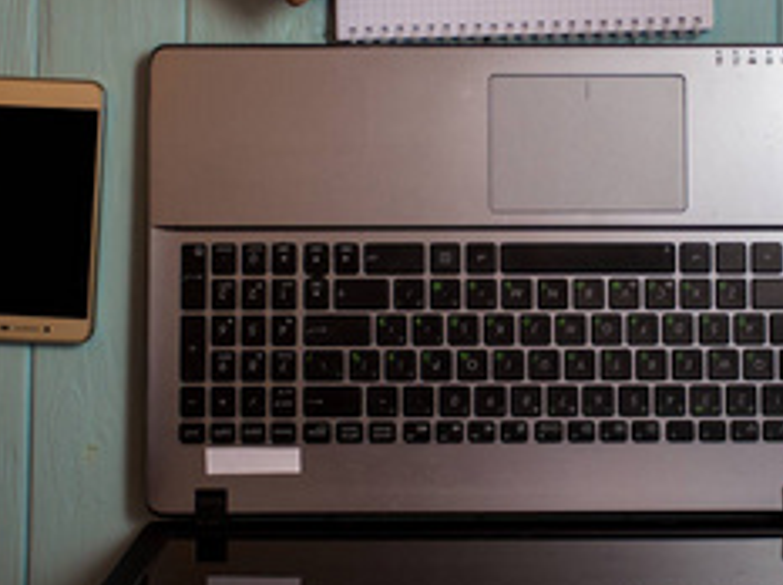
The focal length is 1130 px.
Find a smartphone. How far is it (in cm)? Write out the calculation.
Position in the image: (31, 210)
Edge pixels: (25, 341), (38, 79)
Apparent size = √((38 - 25)² + (341 - 79)²) = 262 px
True size ≈ 14.4 cm
Depth = focal length × true size / apparent size = 1130 × 14.4 / 262 = 62.1 cm
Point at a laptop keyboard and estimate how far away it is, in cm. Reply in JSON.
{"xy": [509, 341], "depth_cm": 60.4}
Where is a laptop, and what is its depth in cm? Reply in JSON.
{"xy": [505, 371], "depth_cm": 60.3}
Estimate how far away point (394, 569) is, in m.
0.559
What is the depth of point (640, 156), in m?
0.608
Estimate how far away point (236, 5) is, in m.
0.630
